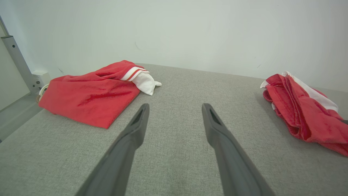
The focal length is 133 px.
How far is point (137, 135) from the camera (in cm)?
8.1
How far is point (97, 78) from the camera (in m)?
0.228
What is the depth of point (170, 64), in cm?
62.2
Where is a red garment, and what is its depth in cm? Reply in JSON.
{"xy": [92, 92], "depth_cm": 22.0}
